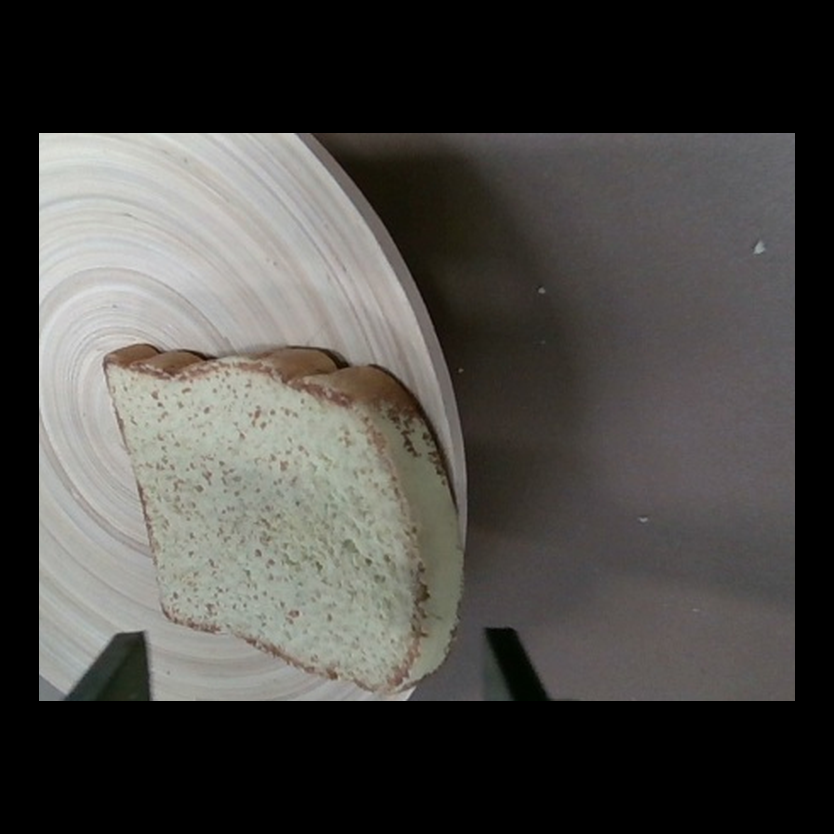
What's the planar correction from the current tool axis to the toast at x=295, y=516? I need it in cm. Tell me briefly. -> 0.9cm left and 2.0cm up in the gripper's own frame.
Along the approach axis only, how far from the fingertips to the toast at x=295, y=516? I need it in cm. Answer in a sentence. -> I'd say 4.9cm.
